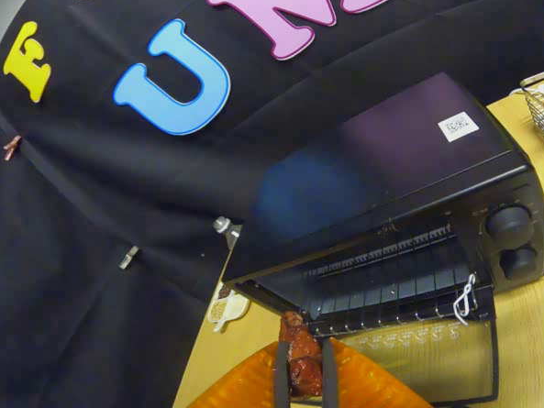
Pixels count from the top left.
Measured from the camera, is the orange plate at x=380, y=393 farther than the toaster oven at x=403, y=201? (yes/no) No.
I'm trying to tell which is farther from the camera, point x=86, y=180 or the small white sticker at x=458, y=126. Point x=86, y=180.
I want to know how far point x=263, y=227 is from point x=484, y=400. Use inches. 13.0 inches.
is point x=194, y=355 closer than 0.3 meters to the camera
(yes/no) No.
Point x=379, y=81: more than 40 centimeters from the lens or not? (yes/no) Yes.
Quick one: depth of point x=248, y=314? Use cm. 57.4 centimeters.
